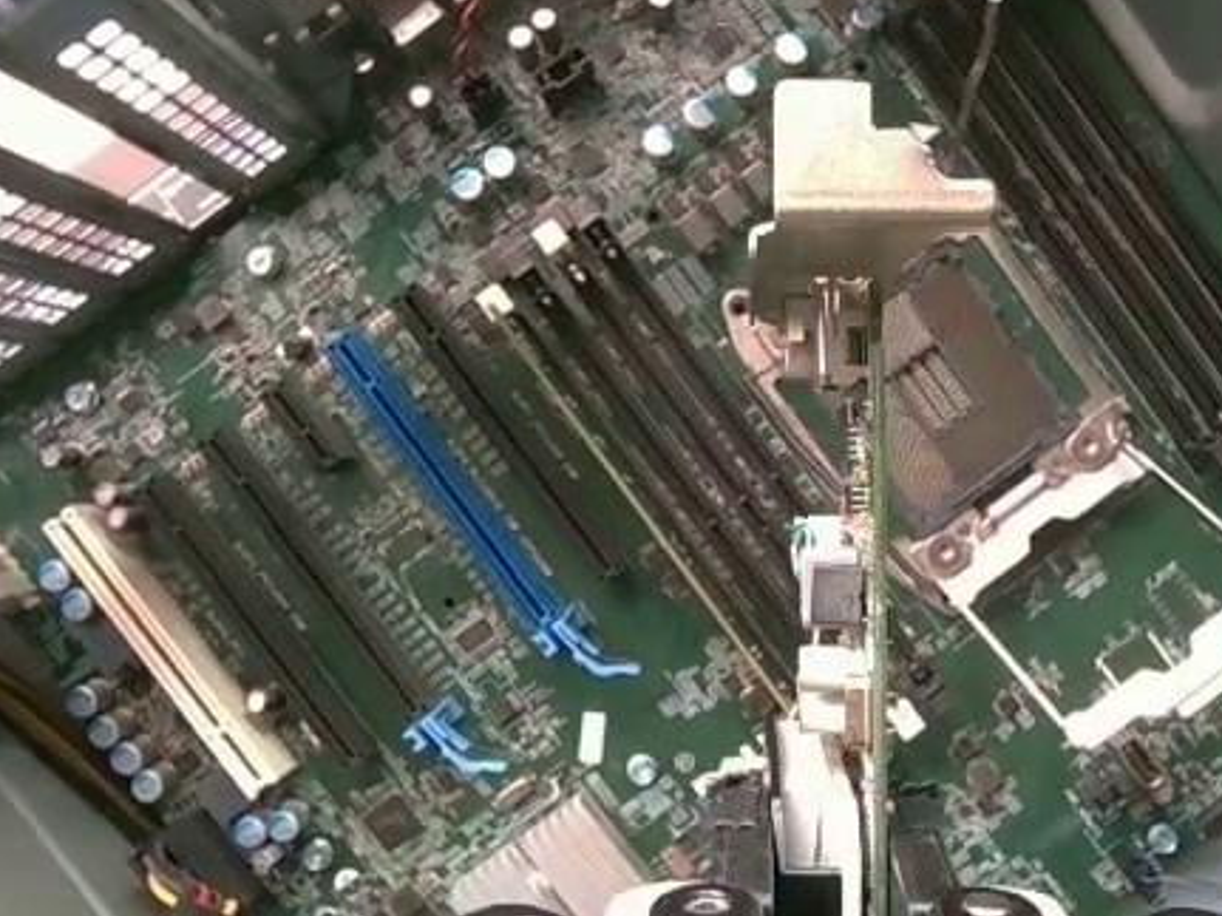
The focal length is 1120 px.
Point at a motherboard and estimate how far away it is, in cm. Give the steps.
Pixel: (406, 514)
Opposite edges: (244, 849), (1195, 171)
Size in pixels = √((1195 - 244)² + (849 - 171)²) = 1168 px
True size ≈ 30.5 cm
Depth = focal length · true size / size in pixels = 1120 · 30.5 / 1168 = 29.2 cm
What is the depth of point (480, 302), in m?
0.269
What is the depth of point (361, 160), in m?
0.287
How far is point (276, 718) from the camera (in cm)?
28.9
